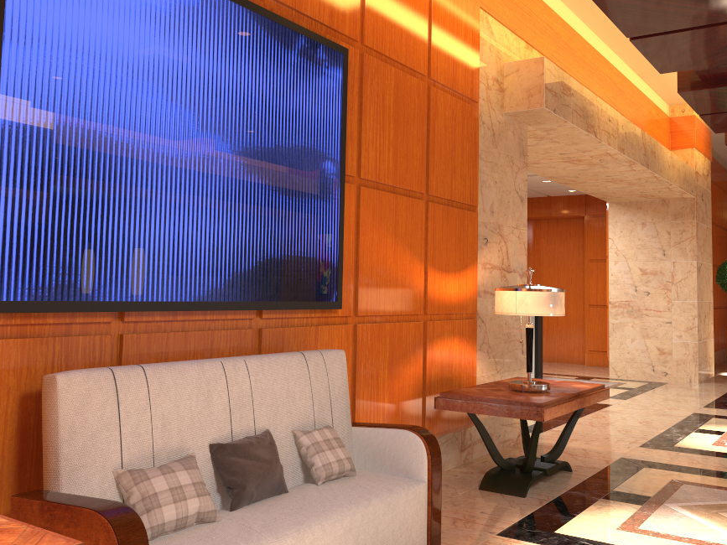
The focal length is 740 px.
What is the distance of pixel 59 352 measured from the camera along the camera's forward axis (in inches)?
108

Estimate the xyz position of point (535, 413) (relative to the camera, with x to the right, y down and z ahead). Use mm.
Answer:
(994, 814, 4325)

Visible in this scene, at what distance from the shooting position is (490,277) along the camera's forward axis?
19.2ft

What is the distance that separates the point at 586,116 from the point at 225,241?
14.9 feet

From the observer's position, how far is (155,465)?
271 cm

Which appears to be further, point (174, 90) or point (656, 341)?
point (656, 341)

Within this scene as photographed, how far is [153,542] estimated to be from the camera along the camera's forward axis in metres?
2.49

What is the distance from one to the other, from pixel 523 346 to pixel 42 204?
4617mm

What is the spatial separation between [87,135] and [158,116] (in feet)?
1.14

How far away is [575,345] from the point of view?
13.6 metres

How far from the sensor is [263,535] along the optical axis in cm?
264

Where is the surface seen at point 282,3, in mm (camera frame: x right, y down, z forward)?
(-418, -1378, 3749)

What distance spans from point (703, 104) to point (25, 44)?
23.2 feet

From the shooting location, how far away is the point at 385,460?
3604 mm

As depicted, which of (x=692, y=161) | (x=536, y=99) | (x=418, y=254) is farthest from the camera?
(x=692, y=161)

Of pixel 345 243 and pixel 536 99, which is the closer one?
pixel 345 243

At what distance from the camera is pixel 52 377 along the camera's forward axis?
2500mm

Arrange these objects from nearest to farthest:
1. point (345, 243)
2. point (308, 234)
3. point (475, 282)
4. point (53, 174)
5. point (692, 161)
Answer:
point (53, 174), point (308, 234), point (345, 243), point (475, 282), point (692, 161)

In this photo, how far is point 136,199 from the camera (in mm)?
2947

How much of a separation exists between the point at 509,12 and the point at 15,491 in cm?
520

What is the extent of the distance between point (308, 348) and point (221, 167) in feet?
3.63

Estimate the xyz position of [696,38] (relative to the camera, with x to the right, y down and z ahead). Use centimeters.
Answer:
(264, -185, 573)

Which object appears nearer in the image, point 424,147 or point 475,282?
point 424,147
